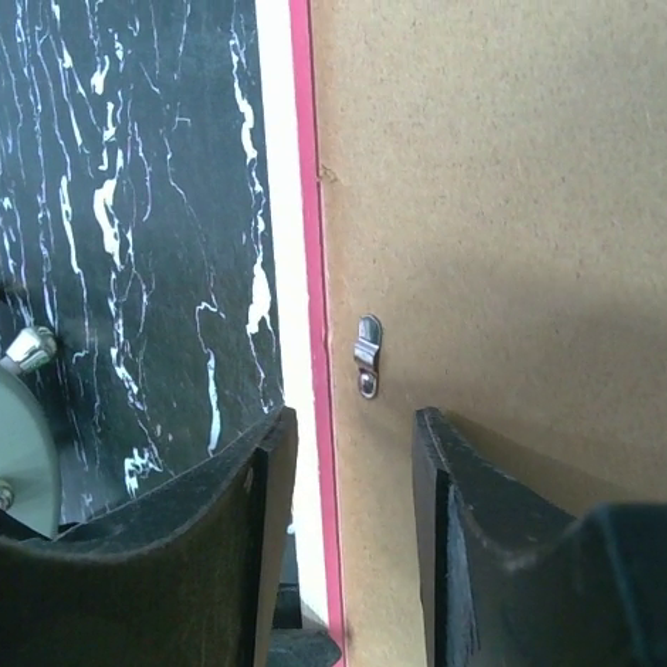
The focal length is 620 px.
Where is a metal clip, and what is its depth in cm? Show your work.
Position in the image: (366, 346)
Edge pixels: (363, 396), (370, 315)
Size in the image = √((370 - 363)² + (396 - 315)²) = 81 px
Real size ≈ 2.4 cm
Depth = focal length × real size / size in the image = 620 × 2.4 / 81 = 18.4 cm
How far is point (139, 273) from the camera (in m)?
0.281
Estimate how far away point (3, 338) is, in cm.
47.0
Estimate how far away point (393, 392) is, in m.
0.165
